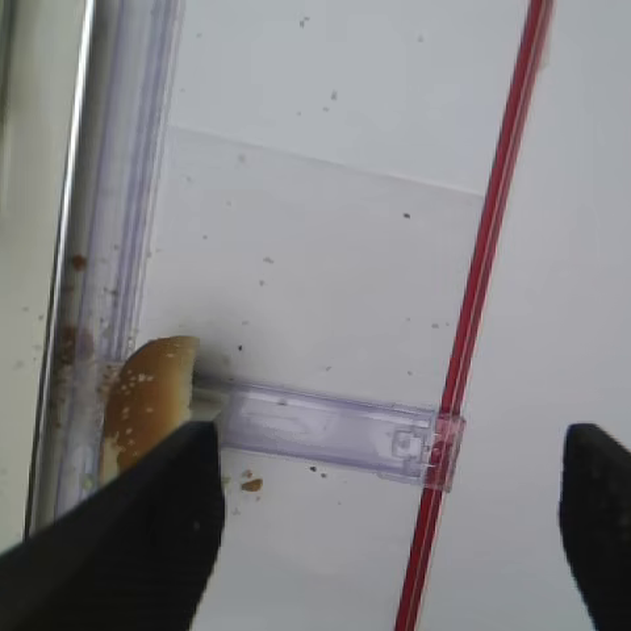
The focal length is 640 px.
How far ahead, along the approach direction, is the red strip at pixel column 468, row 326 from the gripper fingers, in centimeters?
Approx. 18.7 centimeters.

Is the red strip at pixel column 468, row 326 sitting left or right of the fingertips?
That's right.

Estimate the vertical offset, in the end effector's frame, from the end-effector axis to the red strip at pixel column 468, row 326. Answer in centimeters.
You'd move 5.5 centimeters down.

